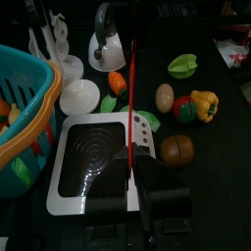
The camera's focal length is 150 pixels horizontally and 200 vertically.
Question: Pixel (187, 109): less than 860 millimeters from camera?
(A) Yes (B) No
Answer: A

